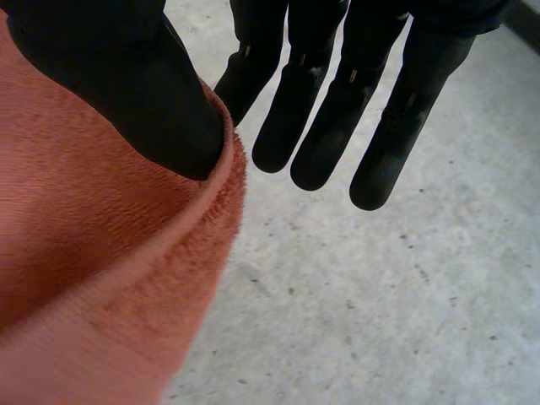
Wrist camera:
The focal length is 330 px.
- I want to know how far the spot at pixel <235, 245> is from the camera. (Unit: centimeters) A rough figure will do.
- 55 cm
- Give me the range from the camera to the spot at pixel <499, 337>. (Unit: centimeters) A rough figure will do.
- 63 cm
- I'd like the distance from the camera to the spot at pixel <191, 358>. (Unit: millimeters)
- 472 mm
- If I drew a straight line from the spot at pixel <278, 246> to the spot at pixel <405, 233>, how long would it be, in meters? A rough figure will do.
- 0.27 m
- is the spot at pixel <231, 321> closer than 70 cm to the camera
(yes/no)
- yes
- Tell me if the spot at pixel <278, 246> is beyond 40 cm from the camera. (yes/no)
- yes
